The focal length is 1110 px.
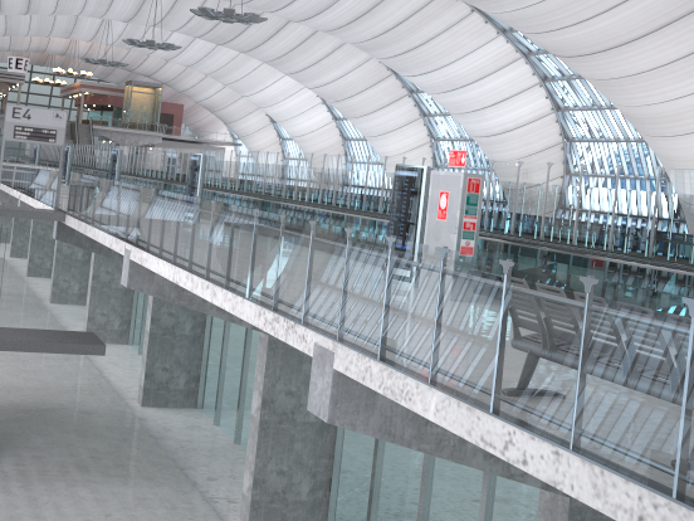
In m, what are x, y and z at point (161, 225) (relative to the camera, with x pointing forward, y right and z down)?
(17.59, -2.94, -0.55)

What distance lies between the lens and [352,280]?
10.2 m

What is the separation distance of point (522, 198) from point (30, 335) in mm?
9731

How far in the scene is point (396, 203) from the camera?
695 inches

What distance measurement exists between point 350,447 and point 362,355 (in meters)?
11.4

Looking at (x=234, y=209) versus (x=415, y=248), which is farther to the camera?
(x=234, y=209)

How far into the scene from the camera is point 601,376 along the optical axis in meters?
6.63

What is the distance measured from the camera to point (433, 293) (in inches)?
342

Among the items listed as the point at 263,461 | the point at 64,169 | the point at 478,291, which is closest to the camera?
the point at 478,291

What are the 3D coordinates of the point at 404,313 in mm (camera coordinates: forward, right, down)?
(9150, 463, 430)

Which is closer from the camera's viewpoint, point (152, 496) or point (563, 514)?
point (563, 514)

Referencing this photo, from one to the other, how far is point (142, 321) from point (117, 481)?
1579 cm

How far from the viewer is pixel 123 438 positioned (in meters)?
26.3

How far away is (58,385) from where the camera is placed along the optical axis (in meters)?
31.3

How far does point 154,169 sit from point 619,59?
22197 millimetres

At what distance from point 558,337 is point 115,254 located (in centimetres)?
2377

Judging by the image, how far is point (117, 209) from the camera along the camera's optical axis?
21.2m

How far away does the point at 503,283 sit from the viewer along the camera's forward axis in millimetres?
7725

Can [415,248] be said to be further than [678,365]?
Yes

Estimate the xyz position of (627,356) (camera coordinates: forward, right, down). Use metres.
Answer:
(6.41, 1.59, 0.54)

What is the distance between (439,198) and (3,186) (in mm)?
32512

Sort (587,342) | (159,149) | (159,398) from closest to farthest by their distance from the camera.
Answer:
1. (587,342)
2. (159,398)
3. (159,149)

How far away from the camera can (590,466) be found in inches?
264
